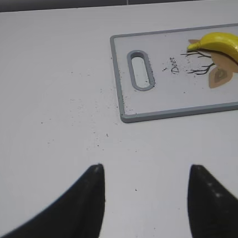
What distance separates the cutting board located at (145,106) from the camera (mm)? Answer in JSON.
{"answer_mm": 438}
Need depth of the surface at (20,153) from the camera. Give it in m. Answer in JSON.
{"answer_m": 0.404}
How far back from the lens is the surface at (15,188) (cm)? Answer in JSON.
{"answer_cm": 37.0}
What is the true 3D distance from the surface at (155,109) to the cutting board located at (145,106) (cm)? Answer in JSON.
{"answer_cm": 1.7}
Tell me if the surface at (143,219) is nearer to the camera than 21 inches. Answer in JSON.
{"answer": true}
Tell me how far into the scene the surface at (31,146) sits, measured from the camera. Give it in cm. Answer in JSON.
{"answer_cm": 41.0}
